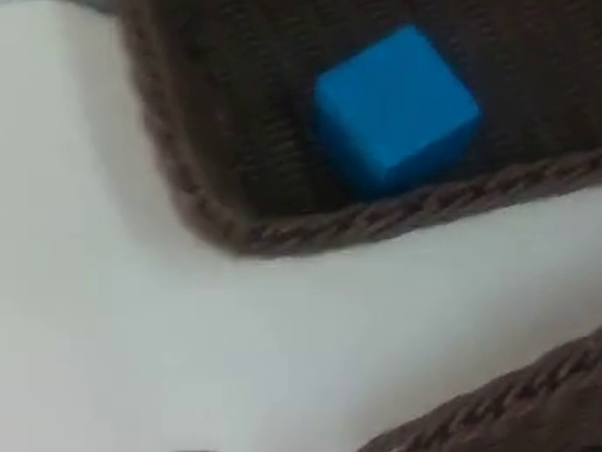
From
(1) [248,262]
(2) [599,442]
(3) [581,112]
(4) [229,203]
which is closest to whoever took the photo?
(4) [229,203]

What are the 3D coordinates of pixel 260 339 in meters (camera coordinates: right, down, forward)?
(-0.017, 0.048, 0.453)

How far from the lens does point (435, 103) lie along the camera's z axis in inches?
16.97

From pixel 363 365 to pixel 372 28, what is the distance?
0.535ft

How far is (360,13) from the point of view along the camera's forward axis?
51.2cm

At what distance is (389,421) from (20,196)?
0.189 meters

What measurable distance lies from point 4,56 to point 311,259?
0.176 m

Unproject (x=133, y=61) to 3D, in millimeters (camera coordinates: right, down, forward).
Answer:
(-67, -66, 428)

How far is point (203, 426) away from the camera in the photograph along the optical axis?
434 mm

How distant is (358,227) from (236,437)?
103mm

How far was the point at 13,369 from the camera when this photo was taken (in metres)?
0.438

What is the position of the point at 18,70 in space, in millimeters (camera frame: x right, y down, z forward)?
(-133, -73, 499)

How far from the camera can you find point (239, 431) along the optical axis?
0.435 metres

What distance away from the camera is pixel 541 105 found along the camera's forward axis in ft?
1.627

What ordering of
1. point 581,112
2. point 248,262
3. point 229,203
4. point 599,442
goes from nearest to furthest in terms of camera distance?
point 229,203 → point 599,442 → point 248,262 → point 581,112

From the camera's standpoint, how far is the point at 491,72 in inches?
19.76

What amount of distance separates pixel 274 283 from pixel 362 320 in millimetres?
41

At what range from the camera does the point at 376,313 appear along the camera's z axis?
462 mm

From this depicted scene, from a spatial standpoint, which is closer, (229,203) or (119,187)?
(229,203)

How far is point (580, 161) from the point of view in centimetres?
42.4

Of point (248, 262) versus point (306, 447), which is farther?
point (248, 262)

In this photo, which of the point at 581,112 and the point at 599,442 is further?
the point at 581,112

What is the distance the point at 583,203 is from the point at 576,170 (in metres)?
0.074
